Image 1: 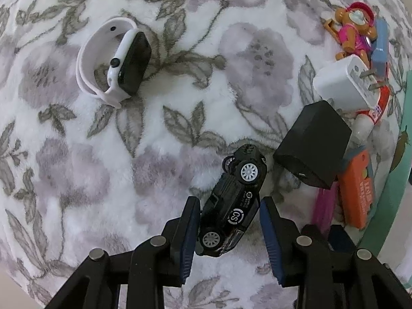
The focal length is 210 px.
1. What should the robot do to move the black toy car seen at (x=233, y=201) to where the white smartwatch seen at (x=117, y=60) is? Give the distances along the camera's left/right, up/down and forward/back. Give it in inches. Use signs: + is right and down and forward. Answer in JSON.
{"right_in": -2.4, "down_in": -3.0, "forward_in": -0.8}
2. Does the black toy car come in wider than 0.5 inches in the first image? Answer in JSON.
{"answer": true}
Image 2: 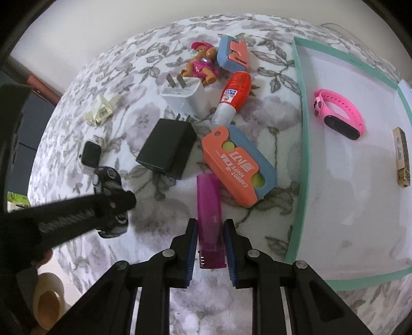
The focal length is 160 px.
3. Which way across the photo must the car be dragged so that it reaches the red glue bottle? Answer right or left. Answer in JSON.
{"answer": "right"}
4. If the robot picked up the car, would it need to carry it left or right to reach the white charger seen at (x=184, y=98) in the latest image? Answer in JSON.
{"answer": "right"}
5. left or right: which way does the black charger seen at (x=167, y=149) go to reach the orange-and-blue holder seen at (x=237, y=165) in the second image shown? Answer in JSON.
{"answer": "right"}
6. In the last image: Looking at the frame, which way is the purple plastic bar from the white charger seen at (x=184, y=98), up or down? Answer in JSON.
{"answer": "down"}
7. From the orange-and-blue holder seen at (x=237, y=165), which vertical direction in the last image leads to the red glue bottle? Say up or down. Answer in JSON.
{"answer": "up"}
